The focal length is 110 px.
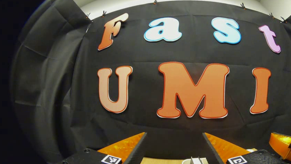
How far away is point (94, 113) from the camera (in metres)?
0.585

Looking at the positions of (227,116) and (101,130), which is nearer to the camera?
(227,116)

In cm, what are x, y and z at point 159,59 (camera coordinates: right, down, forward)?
(5.5, -11.1, 47.2)

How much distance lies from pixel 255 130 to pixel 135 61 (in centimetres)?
70.5

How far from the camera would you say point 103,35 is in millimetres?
621

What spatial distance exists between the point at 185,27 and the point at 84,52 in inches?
24.86

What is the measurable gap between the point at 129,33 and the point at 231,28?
1.748 ft

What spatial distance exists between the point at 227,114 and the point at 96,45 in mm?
828

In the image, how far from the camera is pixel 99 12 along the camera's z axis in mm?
694

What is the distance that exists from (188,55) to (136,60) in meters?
0.238

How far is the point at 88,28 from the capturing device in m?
0.677

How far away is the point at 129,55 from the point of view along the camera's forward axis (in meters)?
0.528

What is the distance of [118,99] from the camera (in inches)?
20.42

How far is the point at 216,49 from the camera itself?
382 millimetres

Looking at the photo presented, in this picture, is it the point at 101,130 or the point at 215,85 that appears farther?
the point at 101,130

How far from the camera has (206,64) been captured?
38.8 cm

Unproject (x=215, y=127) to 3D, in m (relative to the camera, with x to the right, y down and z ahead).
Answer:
(0.273, 0.218, 0.349)

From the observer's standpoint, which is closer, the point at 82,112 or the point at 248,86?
the point at 248,86

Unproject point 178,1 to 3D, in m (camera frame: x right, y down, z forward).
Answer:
(0.154, -0.545, 0.469)

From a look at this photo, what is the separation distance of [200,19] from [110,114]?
71.8 cm

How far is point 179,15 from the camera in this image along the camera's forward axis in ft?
1.508
